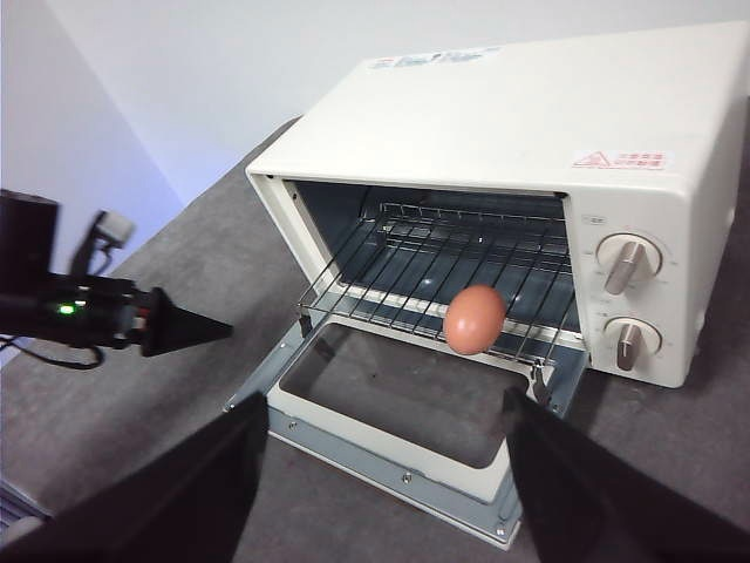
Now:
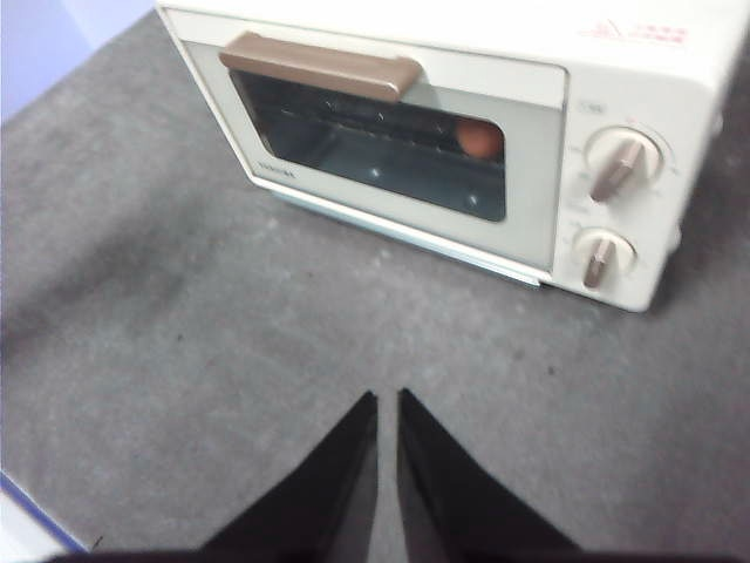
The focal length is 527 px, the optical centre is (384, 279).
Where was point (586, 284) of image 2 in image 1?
[620, 366]
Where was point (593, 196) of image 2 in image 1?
[608, 290]
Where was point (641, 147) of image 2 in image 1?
[640, 247]
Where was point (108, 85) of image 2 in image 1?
[198, 230]
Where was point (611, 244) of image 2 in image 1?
[635, 328]
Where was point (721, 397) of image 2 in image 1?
out of view
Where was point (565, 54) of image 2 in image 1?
[563, 181]
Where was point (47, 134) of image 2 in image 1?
[149, 274]
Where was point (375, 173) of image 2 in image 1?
[427, 282]
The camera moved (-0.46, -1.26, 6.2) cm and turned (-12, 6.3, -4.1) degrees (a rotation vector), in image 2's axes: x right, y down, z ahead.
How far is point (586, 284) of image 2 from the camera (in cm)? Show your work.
Same point in image 1: (620, 366)
Lens distortion: small
Without the rotation = (620, 366) rotated by (12, -6.3, 4.1) degrees = (548, 267)
Parallax in x = 548 − 586 = -38 px
Pixels from centre = 548 − 384 = 164 px
Depth = (focal length × move right − pixels from centre × move ahead) / parallax = (527 × (-0.46) − 164 × 6.2) / (-38) = (-242.42 − 1016.8) / (-38) = -1259.22 / (-38) = 33.1 cm
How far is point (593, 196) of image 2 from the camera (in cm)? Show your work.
Same point in image 1: (608, 290)
Lens distortion: small
Without the rotation = (608, 290) rotated by (12, -6.3, 4.1) degrees = (548, 194)
Parallax in x = 548 − 593 = -45 px
Pixels from centre = 548 − 384 = 164 px
Depth = (focal length × move right − pixels from centre × move ahead) / parallax = (527 × (-0.46) − 164 × 6.2) / (-45) = (-242.42 − 1016.8) / (-45) = -1259.22 / (-45) = 28.0 cm
